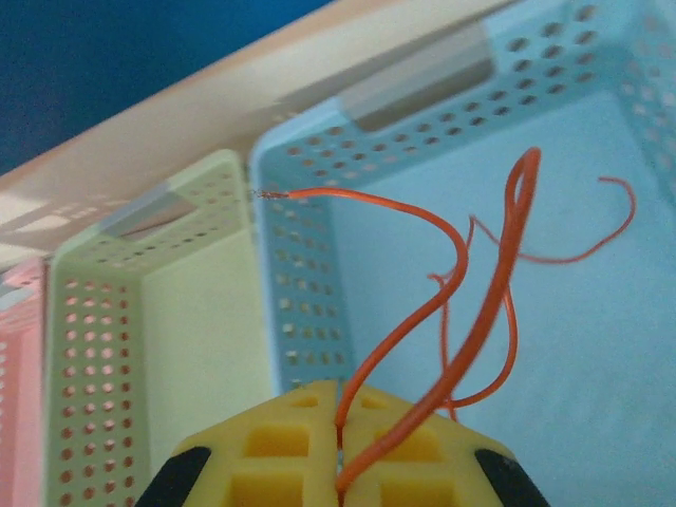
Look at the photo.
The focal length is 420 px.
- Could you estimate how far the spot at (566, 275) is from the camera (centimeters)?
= 22.6
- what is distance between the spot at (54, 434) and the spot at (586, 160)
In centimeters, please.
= 40.0
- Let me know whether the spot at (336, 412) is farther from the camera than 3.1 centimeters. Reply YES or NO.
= YES
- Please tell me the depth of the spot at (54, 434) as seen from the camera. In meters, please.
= 0.301
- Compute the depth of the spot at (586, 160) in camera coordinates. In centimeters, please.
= 23.2
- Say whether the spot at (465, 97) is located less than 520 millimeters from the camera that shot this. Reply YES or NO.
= YES
